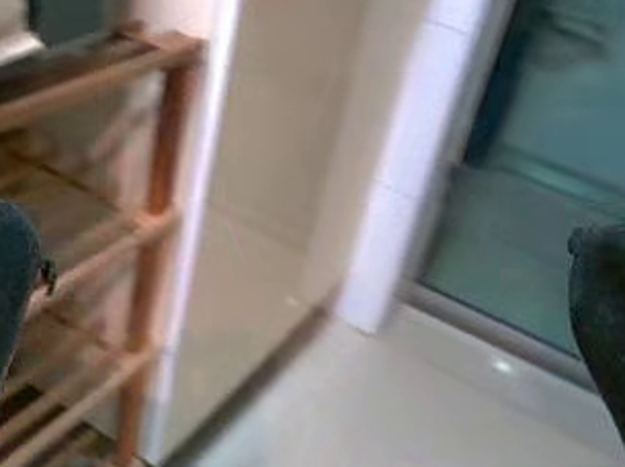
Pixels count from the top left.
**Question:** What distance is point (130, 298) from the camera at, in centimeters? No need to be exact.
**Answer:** 84 cm.

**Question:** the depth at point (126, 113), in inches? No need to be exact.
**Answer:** 30 in.

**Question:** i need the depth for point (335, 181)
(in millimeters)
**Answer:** 1047 mm.

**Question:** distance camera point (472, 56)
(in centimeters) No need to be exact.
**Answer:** 109 cm.

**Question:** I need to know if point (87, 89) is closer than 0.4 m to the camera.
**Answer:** Nope.

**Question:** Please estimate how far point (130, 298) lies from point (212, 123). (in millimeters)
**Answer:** 212 mm.

